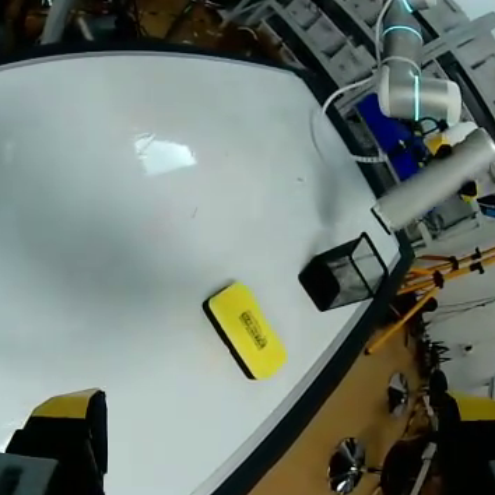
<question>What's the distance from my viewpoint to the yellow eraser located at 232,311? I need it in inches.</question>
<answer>Roughly 12.3 in.</answer>
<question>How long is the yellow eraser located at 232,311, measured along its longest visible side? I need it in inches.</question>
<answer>That's around 4.3 in.</answer>
